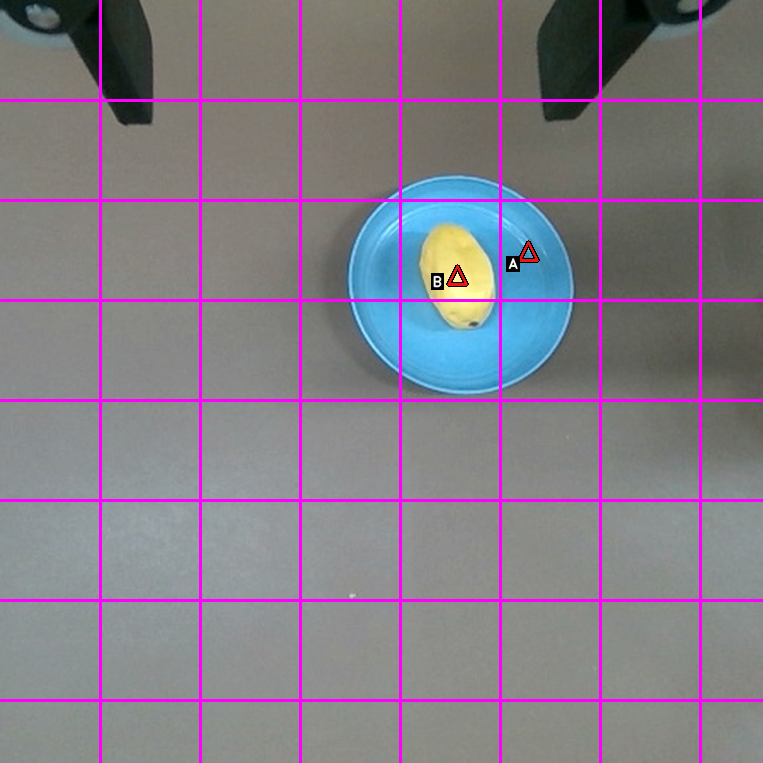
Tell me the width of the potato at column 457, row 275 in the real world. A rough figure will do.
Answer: 2 in
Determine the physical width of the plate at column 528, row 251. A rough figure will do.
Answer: 8 in
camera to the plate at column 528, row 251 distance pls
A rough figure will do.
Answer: 23 in
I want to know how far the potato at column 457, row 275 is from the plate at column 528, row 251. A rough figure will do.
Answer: 4 in
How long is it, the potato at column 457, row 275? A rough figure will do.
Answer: 3 in
